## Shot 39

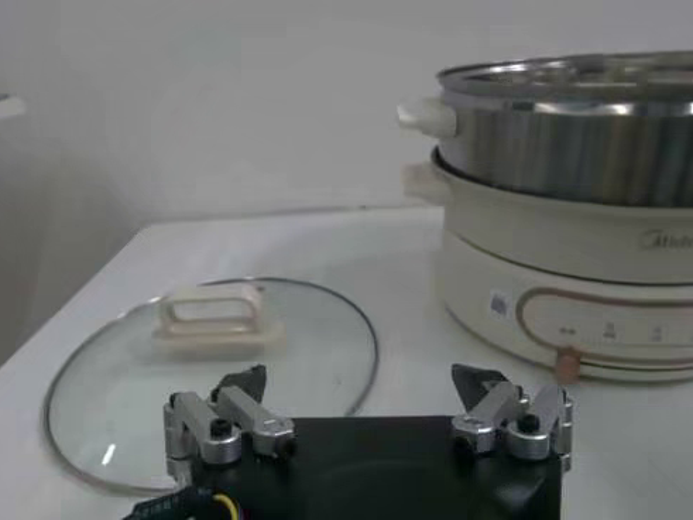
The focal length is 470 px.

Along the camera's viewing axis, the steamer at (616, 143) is 0.279 meters out.
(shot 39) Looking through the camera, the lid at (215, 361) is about 0.412 meters away.
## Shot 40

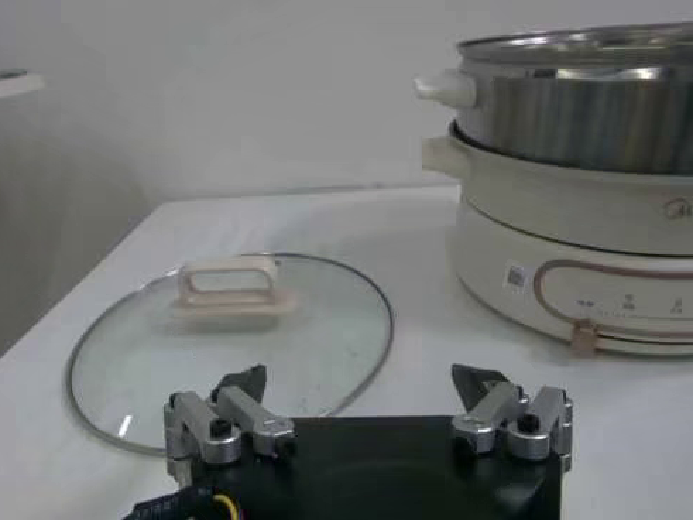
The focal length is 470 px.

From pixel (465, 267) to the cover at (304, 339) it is 0.165 meters.
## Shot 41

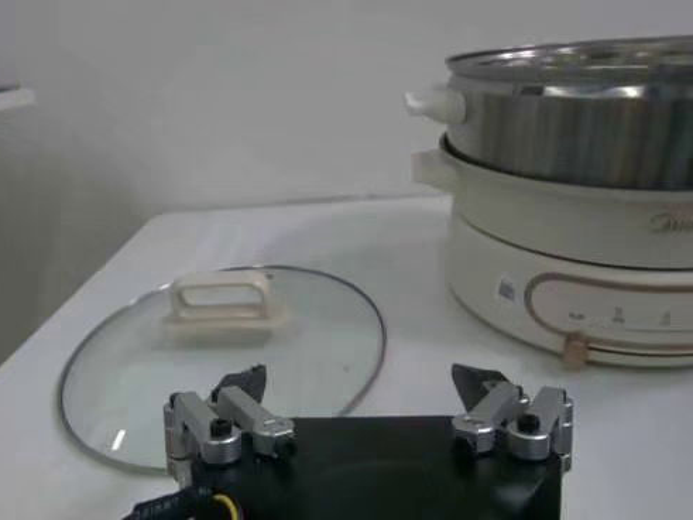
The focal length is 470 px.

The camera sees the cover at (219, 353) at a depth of 0.407 meters.
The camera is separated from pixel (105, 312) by 0.485 meters.
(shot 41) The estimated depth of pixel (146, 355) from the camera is 0.411 meters.
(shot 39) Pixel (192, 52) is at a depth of 0.652 meters.
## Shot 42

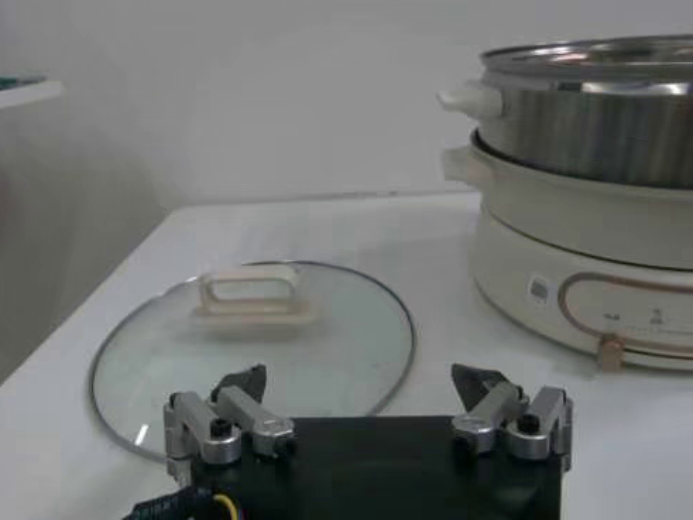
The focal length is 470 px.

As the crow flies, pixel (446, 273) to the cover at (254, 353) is 0.231 meters.
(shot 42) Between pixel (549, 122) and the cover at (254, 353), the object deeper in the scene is the cover at (254, 353).
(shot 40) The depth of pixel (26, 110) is 0.705 meters.
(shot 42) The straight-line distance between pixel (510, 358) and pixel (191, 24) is 0.605 meters.
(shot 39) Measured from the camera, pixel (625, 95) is 0.269 meters away.
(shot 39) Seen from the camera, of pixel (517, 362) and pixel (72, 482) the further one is pixel (517, 362).
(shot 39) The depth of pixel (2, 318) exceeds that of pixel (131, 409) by 0.475 meters.
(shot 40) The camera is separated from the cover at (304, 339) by 0.403 meters.
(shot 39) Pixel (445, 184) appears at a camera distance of 0.399 meters.
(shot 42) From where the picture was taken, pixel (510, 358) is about 0.381 meters away.
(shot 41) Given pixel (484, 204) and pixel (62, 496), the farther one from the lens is pixel (484, 204).
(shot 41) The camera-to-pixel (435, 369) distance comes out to 0.377 meters.
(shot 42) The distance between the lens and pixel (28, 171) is 0.750 meters.
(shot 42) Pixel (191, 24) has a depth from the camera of 0.649 meters.
